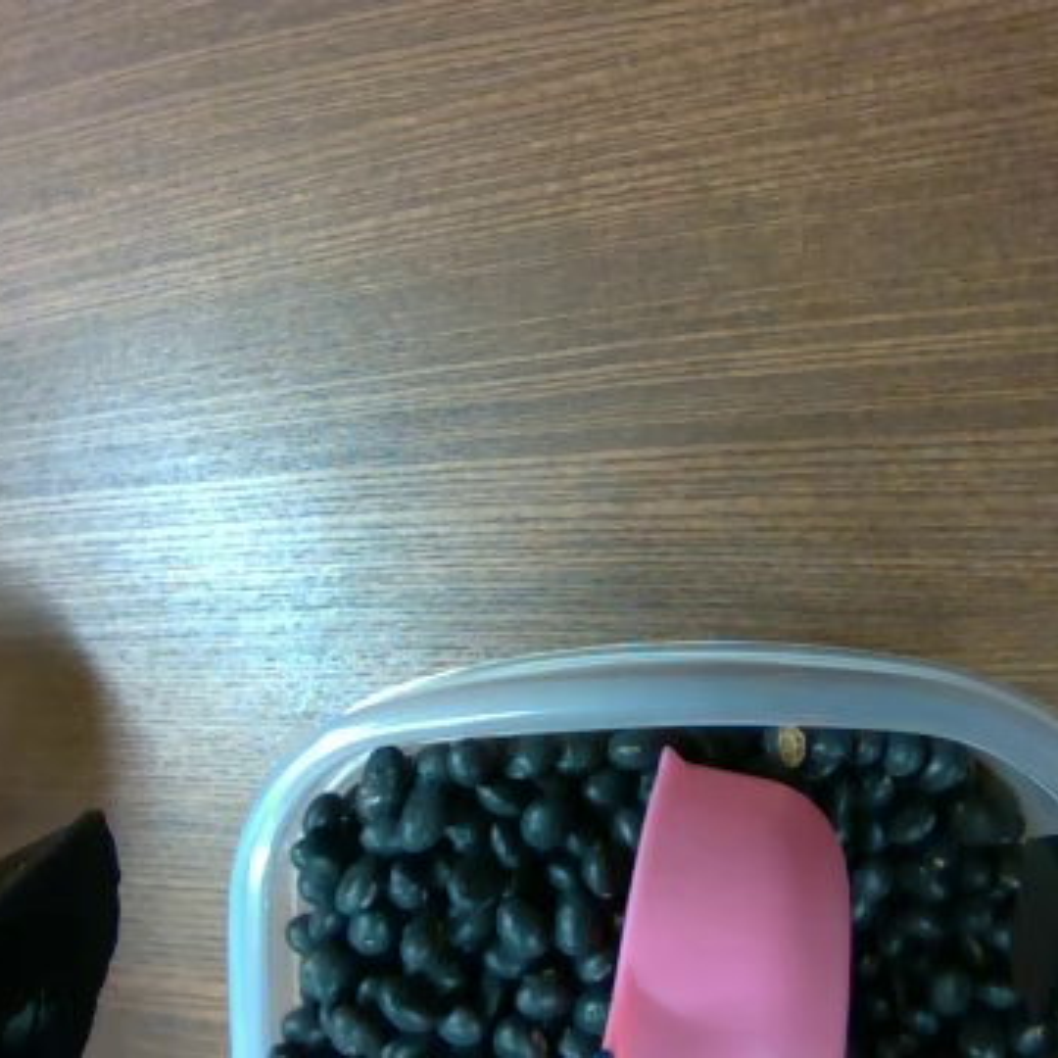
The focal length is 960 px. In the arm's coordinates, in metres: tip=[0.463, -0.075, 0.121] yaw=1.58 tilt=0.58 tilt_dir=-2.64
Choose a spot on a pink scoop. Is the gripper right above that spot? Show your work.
Pink scoop: pixel (736, 900)
Where the gripper would land: (703, 763)
Offset right in the image ~ 0.008 m
Offset up in the image ~ -0.018 m
Image right, in the arm's axes = (cos(yaw), sin(yaw)) = (cos(1.58), sin(1.58)) = (-0.009, 1.000)
Image up, in the arm's axes = (-sin(yaw), cos(yaw)) = (-1.000, -0.009)
Move = offset right * image right + offset up * image up = 0.008 * (-0.009, 1.000) + (-0.018) * (-1.000, -0.009) = (0.018, 0.008) m
New position = tip + move = (0.463, -0.075) + (0.018, 0.008) = (0.481, -0.067) m
Distance to move = sqrt(0.018**2 + 0.008**2) = 0.01970 m
Lined up (within 0.02 m)? 0.01970 < 0.02, so yes
